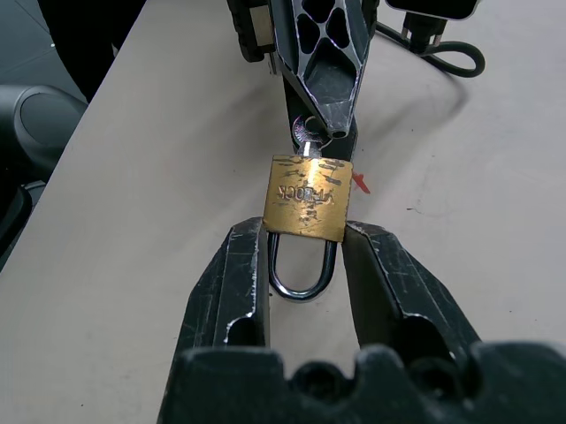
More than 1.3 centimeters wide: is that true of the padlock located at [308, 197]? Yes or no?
yes

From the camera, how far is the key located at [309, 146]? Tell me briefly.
Around 11.7 centimeters.

